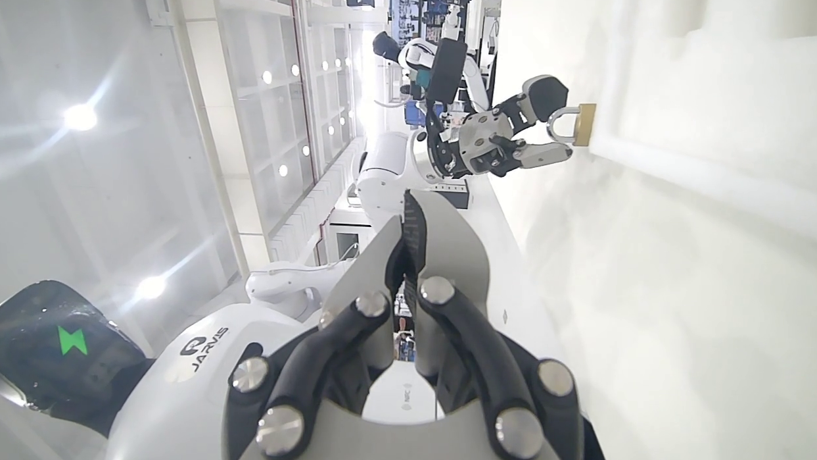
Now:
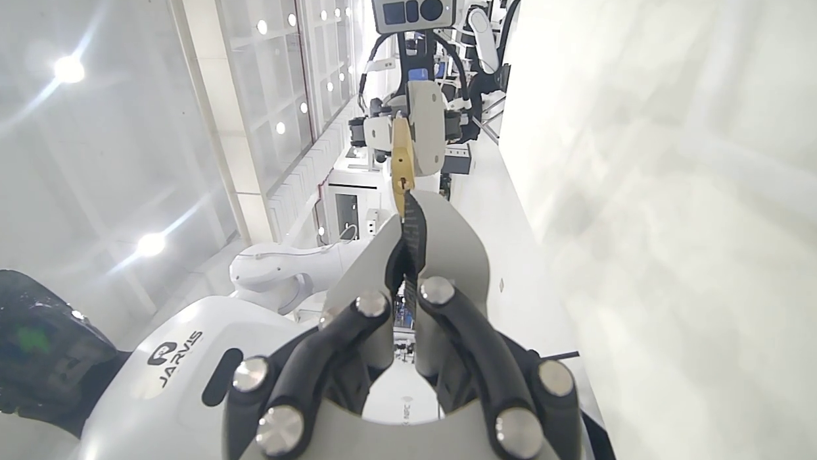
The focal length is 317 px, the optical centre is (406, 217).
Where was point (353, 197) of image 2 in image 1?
[354, 235]
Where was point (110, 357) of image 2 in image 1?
[139, 361]
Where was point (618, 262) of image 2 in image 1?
[580, 250]
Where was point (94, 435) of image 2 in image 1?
[127, 421]
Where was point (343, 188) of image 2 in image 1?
[344, 227]
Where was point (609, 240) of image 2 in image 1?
[572, 234]
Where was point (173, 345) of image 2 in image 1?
[202, 339]
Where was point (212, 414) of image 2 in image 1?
hidden
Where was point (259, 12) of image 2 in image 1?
[264, 63]
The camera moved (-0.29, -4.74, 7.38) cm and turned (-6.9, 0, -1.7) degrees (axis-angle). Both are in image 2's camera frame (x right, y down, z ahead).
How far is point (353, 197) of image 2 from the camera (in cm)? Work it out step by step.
Match in image 1: (354, 235)
Lens distortion: small
Without the rotation = (354, 235) rotated by (6.9, 0, 1.7) degrees = (354, 195)
Parallax in y = 195 - 197 = -2 px, too small to triangulate
Estimated depth ~ 629.5 cm
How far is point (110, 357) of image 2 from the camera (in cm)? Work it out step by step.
Match in image 1: (139, 361)
Lens distortion: too large to triangulate
Estimated depth ~ 44.7 cm
